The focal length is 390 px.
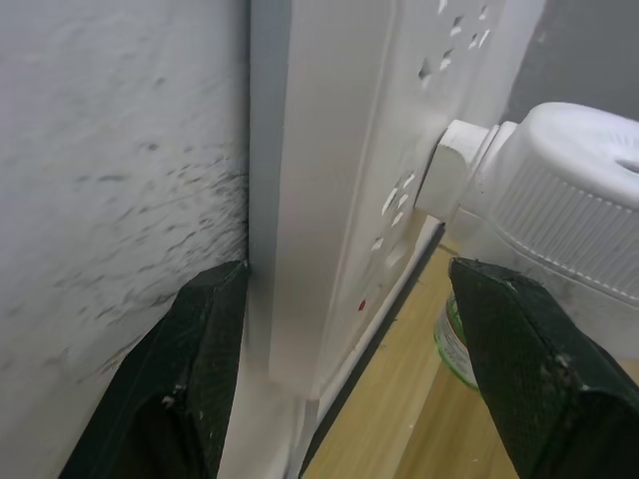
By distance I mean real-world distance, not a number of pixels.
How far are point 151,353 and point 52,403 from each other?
25 mm

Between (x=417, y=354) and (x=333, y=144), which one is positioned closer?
(x=333, y=144)

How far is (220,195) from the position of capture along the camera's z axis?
87 mm

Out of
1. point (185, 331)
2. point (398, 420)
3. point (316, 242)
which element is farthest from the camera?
point (398, 420)

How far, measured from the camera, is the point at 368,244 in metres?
0.101

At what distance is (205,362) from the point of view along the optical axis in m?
0.064

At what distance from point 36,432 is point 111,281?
2.9 cm

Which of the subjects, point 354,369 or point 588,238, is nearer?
point 588,238

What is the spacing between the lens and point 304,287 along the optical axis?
3.86 inches

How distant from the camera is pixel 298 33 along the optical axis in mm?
61

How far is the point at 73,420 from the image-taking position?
0.247ft

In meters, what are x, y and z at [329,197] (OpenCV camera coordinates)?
(0.003, -0.008, 0.083)

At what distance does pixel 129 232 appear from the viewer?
70 mm

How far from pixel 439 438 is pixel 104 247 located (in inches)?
11.71

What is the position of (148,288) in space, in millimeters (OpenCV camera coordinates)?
(-35, 11, 80)

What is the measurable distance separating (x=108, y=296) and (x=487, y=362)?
0.075m

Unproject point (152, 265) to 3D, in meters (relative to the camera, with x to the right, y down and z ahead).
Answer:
(-0.033, 0.006, 0.079)

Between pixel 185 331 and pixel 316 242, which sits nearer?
pixel 185 331

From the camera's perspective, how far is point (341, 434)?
0.285m

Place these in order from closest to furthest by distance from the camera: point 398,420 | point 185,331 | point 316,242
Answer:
point 185,331
point 316,242
point 398,420

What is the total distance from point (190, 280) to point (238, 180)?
0.025m

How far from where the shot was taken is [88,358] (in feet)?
0.240

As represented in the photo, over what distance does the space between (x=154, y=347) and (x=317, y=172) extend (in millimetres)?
44
